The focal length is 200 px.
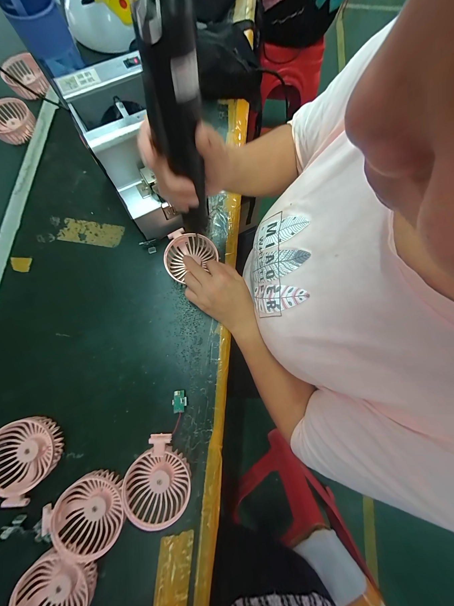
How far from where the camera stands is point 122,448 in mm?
308

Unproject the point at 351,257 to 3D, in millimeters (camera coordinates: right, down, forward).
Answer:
(125, -46, 206)

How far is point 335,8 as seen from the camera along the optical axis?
2.426 ft

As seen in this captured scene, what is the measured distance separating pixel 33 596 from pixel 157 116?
1.841 ft

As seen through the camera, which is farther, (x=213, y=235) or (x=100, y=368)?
(x=213, y=235)

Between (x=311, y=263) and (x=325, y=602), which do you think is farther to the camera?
(x=325, y=602)

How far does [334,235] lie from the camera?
0.220m

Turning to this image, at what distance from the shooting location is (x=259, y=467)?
0.792 metres

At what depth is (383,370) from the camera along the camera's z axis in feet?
0.556

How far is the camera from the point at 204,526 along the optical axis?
293 millimetres

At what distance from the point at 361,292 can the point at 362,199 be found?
0.295 ft

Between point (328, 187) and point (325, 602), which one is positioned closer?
point (328, 187)

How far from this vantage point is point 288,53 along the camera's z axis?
0.816 m

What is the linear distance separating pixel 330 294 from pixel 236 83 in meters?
0.496

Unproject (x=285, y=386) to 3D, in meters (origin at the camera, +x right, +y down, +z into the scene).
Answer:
(0.086, 0.123, 0.300)

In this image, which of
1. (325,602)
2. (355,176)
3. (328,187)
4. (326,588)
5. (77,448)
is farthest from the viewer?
(326,588)

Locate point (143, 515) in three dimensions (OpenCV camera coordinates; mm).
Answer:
(-112, 284, 272)

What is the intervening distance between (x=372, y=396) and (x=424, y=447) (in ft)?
0.133

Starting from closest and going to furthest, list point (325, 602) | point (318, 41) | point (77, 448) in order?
point (77, 448) → point (325, 602) → point (318, 41)

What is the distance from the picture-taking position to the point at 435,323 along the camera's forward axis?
5.72 inches

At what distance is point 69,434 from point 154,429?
129 millimetres

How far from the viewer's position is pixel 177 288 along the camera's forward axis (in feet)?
1.191

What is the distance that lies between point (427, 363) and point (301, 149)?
0.999 ft
